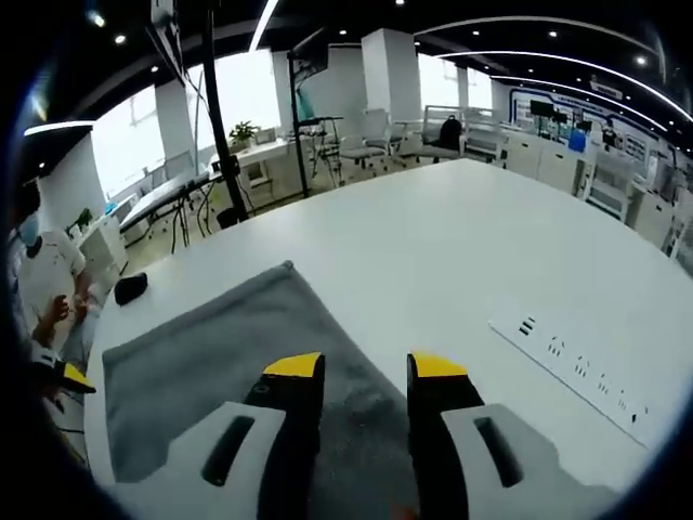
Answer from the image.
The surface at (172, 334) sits 0.204 m from the camera.
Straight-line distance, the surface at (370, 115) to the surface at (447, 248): 3.224 m.
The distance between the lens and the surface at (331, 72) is 3.576 m.
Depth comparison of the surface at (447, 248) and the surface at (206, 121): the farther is the surface at (206, 121).
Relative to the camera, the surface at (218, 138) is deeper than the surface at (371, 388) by 0.362 m.
